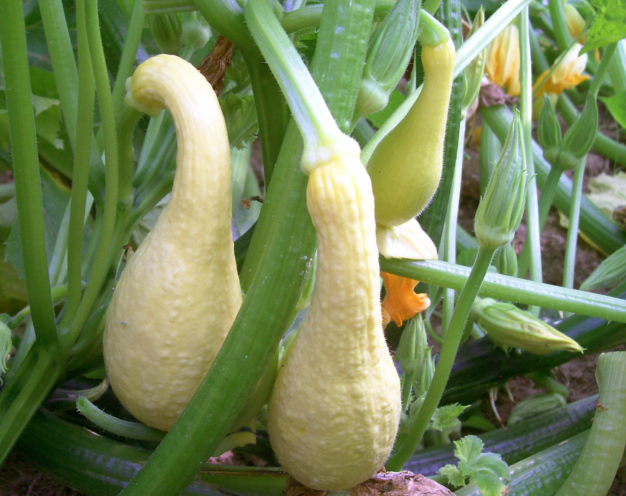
Question: Is the wilted orange flower seen at (x=504, y=60) in excess of 60cm from the lens? (yes/no)
Answer: yes

Question: Which of the two, the green flower sepal seen at (x=520, y=328) or the pointed green bud seen at (x=504, y=193), is further from the camera?
Answer: the green flower sepal

Question: Range to the yellow crookneck squash seen at (x=176, y=258)? (Unit: cm)
Answer: about 41.8cm

Question: What is the true 3D distance from the pointed green bud seen at (x=504, y=193) to the green flower sepal seen at (x=520, y=328)? (Unit: cm)
Answer: about 14.6cm

